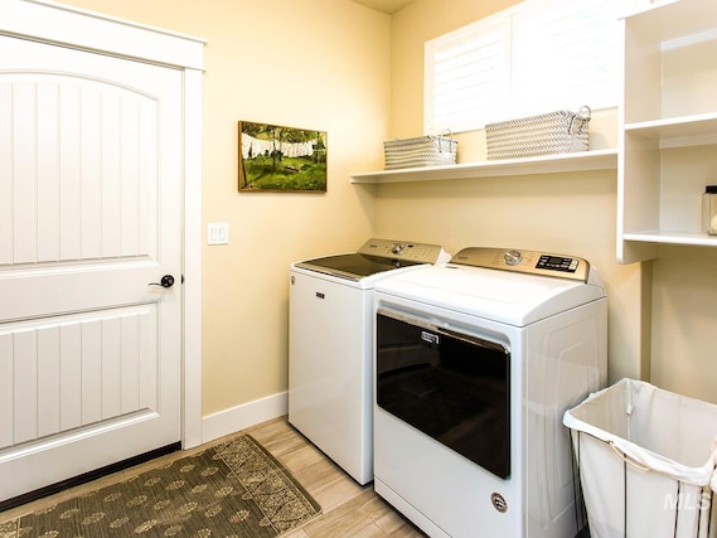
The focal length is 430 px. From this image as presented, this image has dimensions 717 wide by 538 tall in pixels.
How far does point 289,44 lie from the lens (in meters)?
2.46

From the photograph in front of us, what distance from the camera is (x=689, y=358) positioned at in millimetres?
1741

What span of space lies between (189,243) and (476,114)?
1.70m

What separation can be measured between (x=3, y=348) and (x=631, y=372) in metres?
2.61

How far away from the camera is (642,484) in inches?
52.3

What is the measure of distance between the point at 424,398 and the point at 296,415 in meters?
1.06

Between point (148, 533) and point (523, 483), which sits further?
point (148, 533)

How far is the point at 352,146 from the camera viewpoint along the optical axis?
2816 millimetres

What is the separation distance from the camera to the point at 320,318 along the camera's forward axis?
219 centimetres

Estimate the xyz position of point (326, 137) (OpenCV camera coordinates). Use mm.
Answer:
(-199, -818, 2671)

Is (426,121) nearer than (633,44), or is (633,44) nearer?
(633,44)

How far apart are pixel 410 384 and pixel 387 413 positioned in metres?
0.23

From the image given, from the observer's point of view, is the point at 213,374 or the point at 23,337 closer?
the point at 23,337

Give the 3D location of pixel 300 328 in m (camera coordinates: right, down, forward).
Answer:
(-0.32, 0.33, 2.37)

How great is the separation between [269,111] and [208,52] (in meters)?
0.42

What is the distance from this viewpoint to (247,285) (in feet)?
7.99

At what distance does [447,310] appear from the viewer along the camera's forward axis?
1.55 m

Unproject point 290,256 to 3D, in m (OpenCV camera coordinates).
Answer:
(-0.42, -0.08, 2.60)

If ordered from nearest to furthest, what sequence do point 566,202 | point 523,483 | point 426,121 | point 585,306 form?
point 523,483
point 585,306
point 566,202
point 426,121

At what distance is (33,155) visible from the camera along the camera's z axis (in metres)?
1.74

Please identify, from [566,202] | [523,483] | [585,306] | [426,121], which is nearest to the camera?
[523,483]

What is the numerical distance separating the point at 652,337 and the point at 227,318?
2.03 m

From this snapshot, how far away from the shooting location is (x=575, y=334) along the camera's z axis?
1.59 m
